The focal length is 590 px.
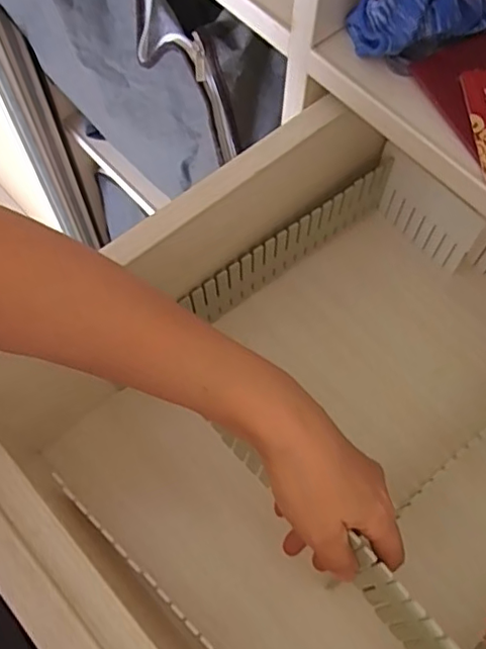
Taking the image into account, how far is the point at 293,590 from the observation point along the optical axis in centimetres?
44.4

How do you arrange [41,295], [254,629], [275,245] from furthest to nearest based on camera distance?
1. [275,245]
2. [254,629]
3. [41,295]

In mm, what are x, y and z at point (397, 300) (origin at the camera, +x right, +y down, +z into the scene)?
(145, -22, 547)

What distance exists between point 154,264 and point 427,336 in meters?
0.27

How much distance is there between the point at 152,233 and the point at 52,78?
53.7 centimetres

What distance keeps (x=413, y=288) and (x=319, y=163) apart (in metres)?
0.16

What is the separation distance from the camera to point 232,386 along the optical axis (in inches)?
11.34

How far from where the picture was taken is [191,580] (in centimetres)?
45.0

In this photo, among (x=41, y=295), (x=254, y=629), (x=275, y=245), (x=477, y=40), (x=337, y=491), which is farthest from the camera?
(x=275, y=245)

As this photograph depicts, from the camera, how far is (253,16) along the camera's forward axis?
431 mm

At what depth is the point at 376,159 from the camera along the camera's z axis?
50.9 cm

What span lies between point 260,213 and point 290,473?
22.3 cm

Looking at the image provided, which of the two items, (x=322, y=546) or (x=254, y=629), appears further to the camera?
(x=254, y=629)

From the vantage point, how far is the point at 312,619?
0.44 metres

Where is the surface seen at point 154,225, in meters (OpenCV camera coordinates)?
(-0.057, -0.063, 0.385)

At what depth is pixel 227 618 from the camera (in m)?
0.44

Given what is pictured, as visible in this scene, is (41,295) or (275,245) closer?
(41,295)

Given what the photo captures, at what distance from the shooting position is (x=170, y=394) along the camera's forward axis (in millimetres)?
294

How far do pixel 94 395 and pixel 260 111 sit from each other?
0.944ft

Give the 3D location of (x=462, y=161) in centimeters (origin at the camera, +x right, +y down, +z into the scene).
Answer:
(13.6, -10.1, 36.2)

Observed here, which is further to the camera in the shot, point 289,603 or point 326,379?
point 326,379

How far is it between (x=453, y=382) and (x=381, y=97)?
25.9cm

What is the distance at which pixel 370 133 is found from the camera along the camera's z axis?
1.576ft
